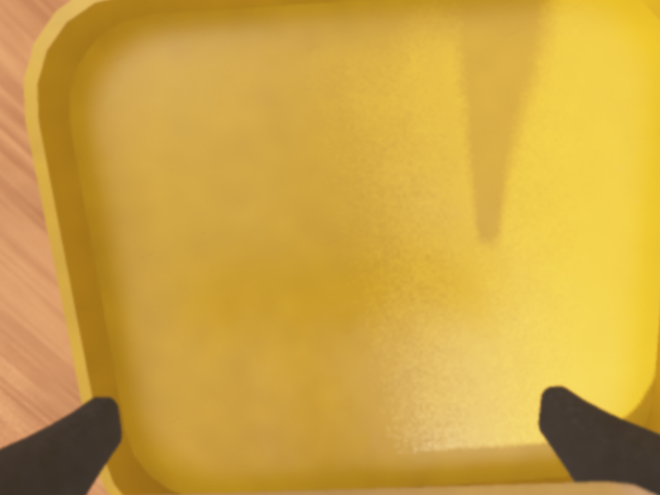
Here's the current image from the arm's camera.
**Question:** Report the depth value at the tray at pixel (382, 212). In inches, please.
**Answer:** About 5.8 inches.

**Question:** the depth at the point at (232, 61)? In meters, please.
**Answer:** About 0.140 meters.

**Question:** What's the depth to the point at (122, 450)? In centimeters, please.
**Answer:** About 15.6 centimeters.

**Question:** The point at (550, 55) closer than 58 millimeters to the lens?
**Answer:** No.

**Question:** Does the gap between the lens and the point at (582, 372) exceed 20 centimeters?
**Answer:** No.

